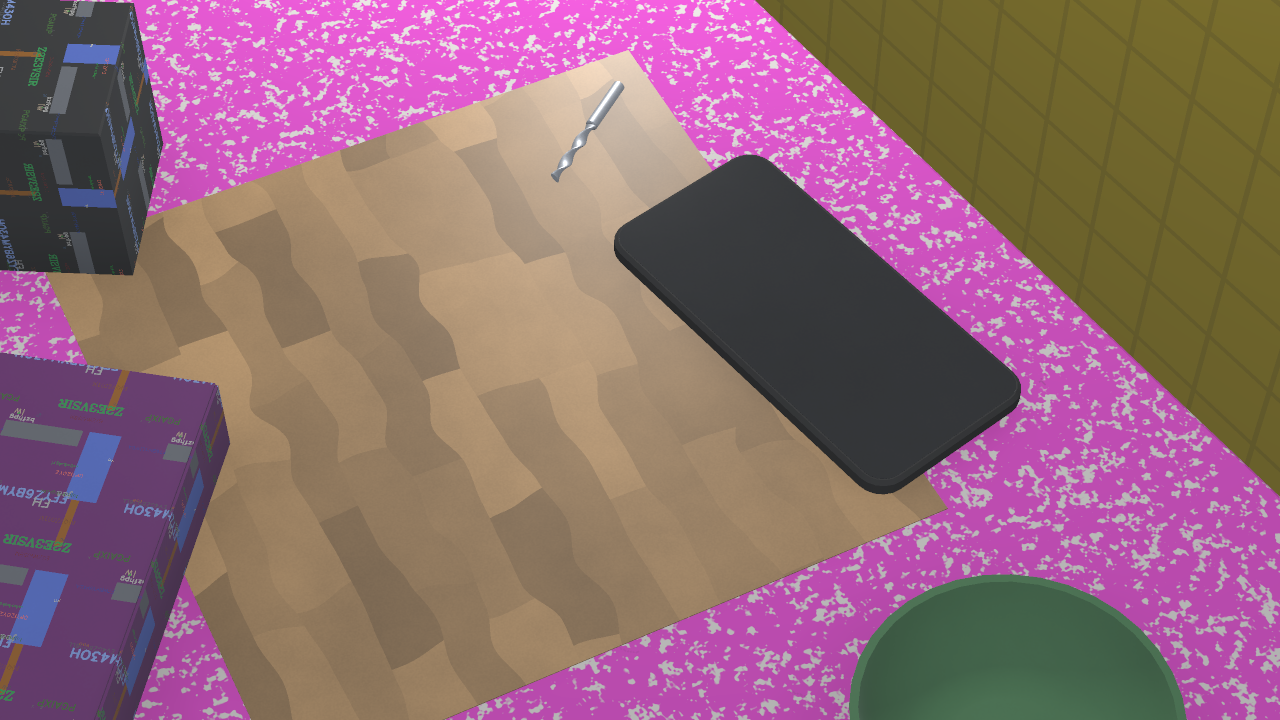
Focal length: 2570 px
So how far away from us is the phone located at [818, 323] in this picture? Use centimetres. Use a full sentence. The picture puts the phone located at [818, 323] at a depth of 95.8 centimeters.
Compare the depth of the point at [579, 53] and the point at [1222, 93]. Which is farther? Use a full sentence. Between the point at [1222, 93] and the point at [579, 53], the one that lies farther from the camera is the point at [1222, 93].
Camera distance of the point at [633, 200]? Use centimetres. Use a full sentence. The camera sees the point at [633, 200] at a depth of 100.8 centimeters.
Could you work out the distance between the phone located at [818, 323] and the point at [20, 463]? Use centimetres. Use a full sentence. The distance of the phone located at [818, 323] from the point at [20, 463] is about 29.3 centimeters.
